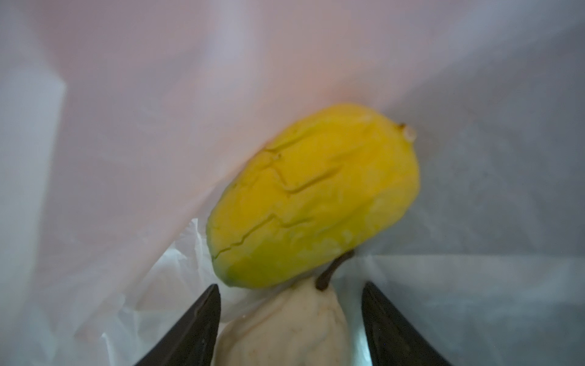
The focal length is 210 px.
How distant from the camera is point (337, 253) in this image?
3.02 inches

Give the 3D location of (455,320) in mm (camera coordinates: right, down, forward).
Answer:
(60, 48, 74)

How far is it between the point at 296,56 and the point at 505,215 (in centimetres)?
10.4

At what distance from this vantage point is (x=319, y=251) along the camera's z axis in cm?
7.5

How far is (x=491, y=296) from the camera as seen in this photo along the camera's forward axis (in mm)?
67

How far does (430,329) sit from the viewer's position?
0.261ft

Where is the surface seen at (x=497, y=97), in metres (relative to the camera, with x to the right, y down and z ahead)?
(0.062, -0.022, 0.061)

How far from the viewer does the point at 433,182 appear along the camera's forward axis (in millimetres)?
74

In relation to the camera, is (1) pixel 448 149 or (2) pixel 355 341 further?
(2) pixel 355 341

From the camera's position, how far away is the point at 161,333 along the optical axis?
0.154 meters

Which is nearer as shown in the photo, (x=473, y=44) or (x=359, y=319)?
(x=473, y=44)

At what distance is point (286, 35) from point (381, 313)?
0.422ft

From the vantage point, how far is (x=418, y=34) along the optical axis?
2.84 inches

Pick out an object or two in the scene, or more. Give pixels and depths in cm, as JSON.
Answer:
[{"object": "pale fruit", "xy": [284, 329], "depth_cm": 8.2}]

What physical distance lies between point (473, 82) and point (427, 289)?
7.0cm

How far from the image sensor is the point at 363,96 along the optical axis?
87mm
